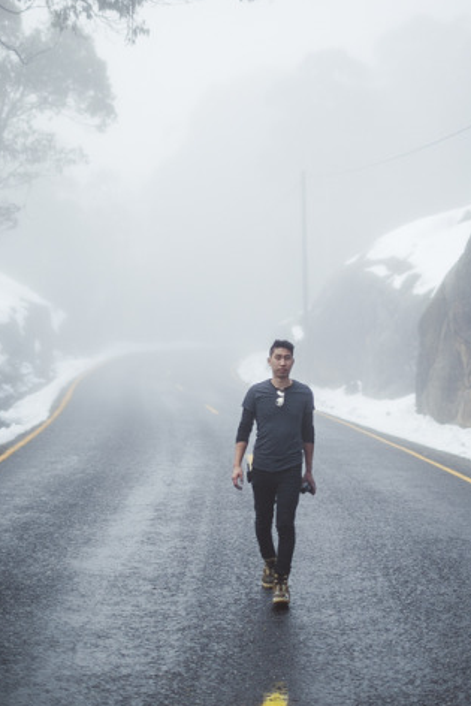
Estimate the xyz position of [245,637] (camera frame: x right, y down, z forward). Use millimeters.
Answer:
(73, 1780, 4047)

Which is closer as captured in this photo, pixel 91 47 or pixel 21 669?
pixel 21 669

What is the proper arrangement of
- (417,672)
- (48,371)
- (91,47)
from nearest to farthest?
(417,672), (91,47), (48,371)

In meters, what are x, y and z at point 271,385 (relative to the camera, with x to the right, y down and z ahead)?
(0.29, 0.25, 5.02)

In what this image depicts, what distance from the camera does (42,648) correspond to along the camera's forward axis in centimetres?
393

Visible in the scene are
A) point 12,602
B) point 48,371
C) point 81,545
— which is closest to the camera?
point 12,602

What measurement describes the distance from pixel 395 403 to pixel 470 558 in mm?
16626

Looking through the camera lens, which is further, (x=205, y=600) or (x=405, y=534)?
(x=405, y=534)

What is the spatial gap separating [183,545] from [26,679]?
8.58 feet

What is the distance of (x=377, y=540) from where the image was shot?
6.20 metres

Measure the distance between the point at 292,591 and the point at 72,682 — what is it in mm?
1918

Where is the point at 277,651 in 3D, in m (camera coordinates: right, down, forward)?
(0.26, 1.78, 3.85)

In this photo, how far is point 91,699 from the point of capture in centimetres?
333

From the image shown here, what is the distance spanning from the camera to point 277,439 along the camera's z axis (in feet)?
15.9

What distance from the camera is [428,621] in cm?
424

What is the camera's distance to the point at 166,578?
5.19 meters

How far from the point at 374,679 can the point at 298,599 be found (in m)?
1.30

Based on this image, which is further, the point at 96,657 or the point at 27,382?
the point at 27,382

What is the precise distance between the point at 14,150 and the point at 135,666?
23.9 m

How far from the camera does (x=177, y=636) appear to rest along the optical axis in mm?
4086

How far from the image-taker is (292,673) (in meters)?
3.55

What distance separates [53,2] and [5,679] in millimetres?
13825

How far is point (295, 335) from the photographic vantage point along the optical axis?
124 feet
